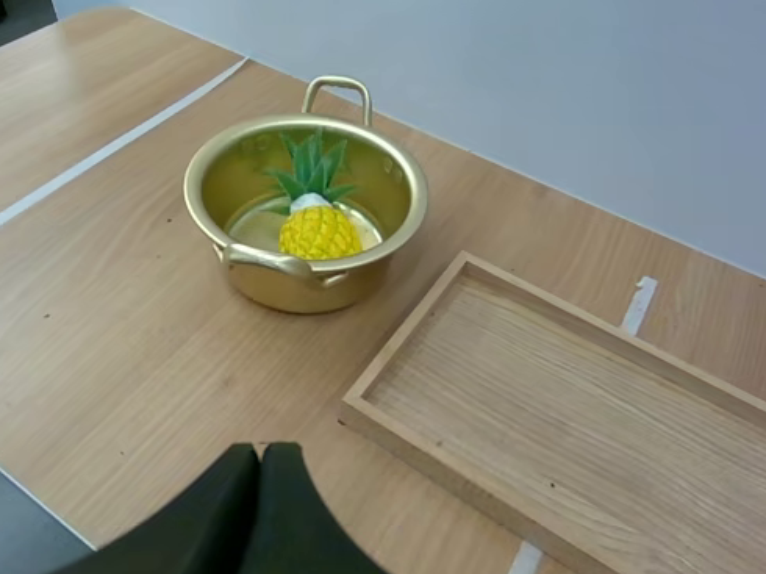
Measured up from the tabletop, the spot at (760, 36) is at 16.6 cm.
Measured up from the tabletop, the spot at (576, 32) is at 13.2 cm.
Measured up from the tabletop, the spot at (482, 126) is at 2.9 cm.
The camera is 33.6 cm above the tabletop.
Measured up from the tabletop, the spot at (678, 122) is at 9.5 cm.
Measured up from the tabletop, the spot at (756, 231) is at 3.5 cm.
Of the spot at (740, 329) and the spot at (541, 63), the spot at (740, 329) is lower.
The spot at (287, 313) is 0.0 cm above the tabletop.
